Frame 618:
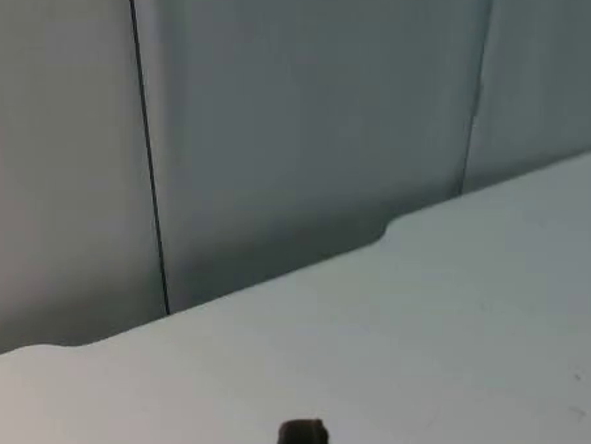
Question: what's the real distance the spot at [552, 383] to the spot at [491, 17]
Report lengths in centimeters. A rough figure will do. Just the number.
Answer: 41

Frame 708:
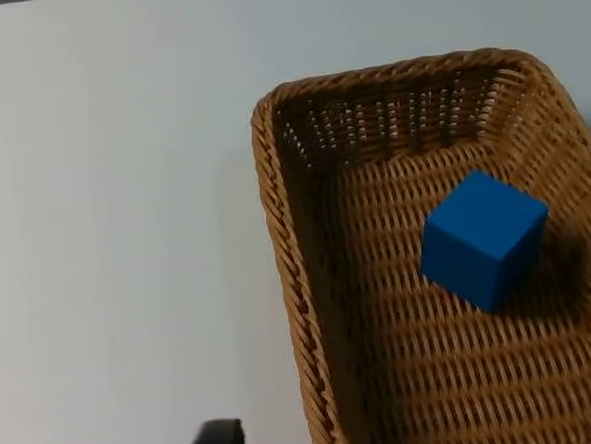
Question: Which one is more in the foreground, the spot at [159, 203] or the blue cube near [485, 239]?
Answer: blue cube near [485, 239]

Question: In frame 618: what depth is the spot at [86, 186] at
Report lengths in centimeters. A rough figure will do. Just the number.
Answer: 74

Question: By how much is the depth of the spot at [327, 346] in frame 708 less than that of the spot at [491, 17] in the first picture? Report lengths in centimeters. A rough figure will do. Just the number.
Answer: 48

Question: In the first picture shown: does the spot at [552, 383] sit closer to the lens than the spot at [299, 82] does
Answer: Yes.

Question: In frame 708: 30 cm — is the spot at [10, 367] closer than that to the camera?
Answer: No.

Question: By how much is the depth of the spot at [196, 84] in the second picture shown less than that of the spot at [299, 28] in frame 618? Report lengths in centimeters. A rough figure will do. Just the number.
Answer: 12

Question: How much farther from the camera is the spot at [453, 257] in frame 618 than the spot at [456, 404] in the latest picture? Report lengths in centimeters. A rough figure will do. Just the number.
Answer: 44

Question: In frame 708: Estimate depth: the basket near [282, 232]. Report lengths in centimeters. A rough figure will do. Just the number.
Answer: 45

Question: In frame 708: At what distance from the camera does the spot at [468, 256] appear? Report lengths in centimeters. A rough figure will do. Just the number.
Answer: 44

